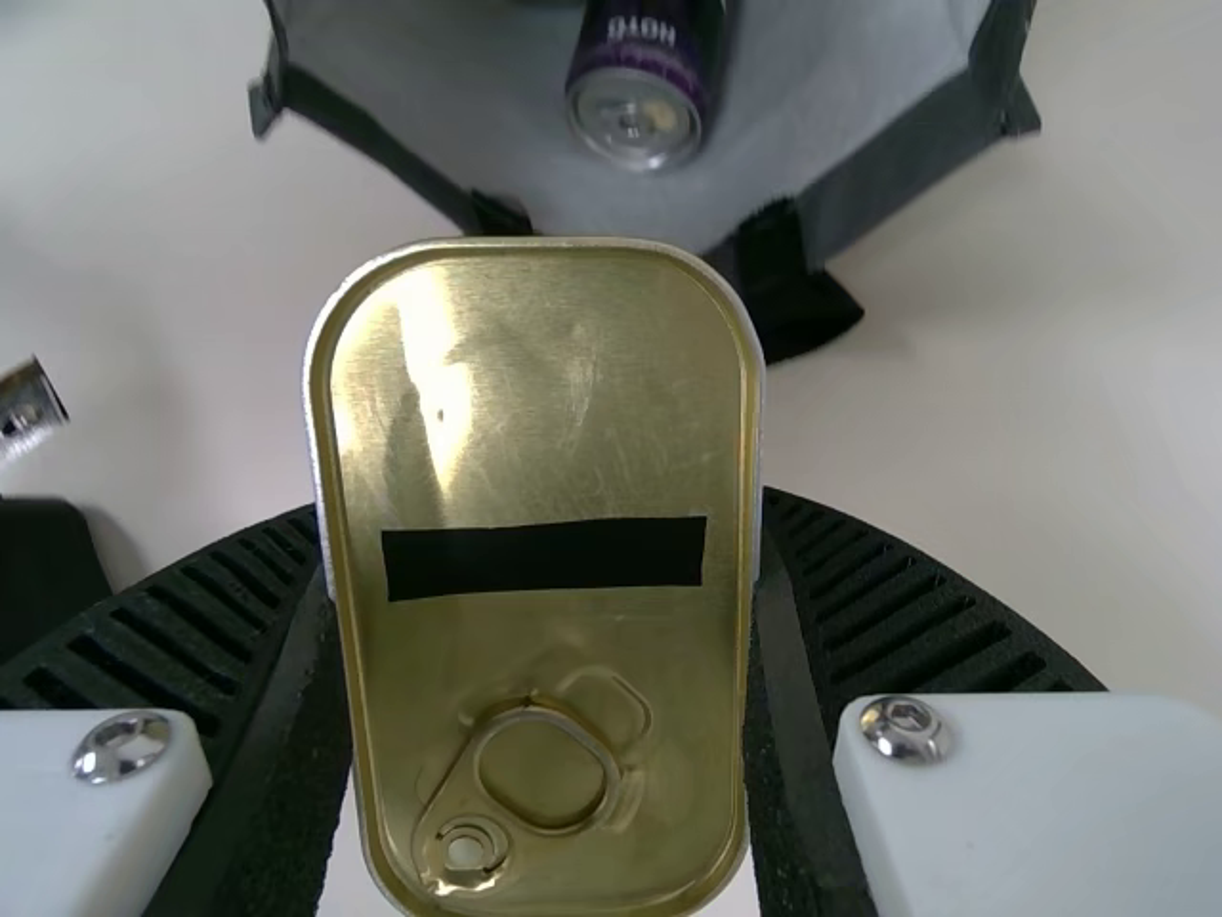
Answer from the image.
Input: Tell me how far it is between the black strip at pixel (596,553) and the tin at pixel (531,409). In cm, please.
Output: 2.0 cm
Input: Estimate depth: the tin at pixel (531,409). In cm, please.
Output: 9.2 cm
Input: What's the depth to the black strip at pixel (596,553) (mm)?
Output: 95 mm
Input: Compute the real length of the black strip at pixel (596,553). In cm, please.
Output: 4.0 cm
